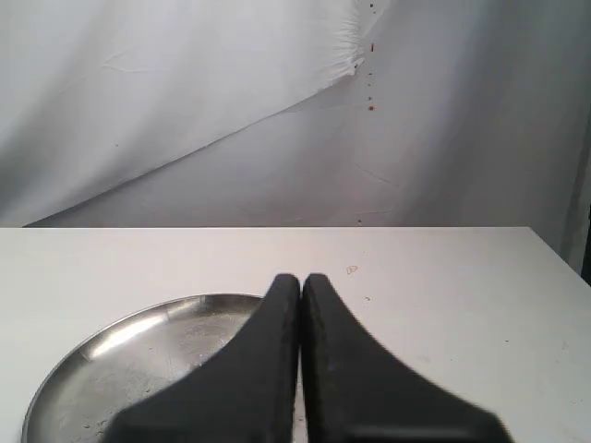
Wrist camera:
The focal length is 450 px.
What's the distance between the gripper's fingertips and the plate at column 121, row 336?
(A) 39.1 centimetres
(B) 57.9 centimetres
A
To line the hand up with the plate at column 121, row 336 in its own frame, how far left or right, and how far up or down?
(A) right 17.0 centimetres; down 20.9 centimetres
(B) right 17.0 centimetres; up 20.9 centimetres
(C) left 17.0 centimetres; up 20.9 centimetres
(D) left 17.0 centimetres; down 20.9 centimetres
D
